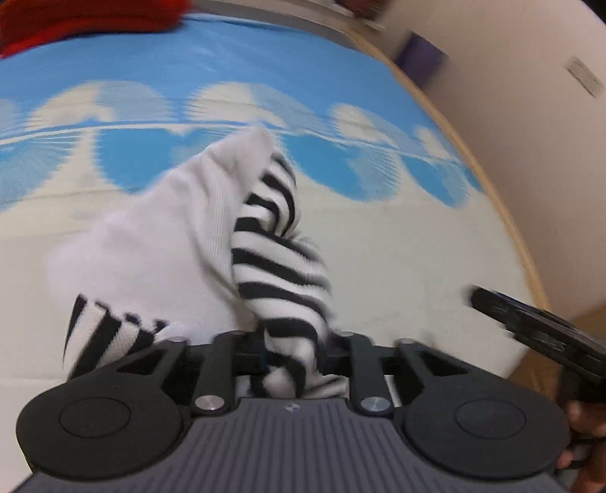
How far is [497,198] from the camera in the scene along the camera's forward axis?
71.5 cm

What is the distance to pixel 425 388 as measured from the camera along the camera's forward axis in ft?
0.204

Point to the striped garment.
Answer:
(276,273)

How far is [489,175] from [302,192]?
3.329 feet

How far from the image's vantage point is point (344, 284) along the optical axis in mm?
359

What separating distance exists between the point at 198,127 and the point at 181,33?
47.1 cm

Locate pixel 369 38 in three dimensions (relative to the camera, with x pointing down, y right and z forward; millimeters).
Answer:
(-1105, 388, 1103)

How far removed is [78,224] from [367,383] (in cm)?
33.6

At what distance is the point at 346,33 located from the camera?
41.99 inches

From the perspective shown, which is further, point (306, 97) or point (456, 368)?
point (306, 97)

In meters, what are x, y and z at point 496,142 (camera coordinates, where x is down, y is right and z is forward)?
(-0.470, 0.855, 0.897)

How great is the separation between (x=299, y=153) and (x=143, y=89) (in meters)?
0.319

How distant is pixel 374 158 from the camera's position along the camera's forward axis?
540 mm

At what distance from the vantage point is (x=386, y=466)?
4.0 cm

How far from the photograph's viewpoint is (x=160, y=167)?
33.8cm

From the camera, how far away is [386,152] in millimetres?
577

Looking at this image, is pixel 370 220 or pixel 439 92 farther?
pixel 439 92

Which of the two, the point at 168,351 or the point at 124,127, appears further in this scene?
the point at 124,127
